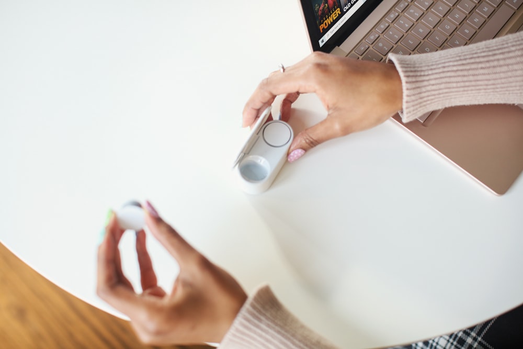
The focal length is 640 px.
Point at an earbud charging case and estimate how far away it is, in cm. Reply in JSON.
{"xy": [262, 155], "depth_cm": 55.2}
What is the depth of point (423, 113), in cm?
58.1
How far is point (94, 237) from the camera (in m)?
0.537
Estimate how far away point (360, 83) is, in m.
0.568
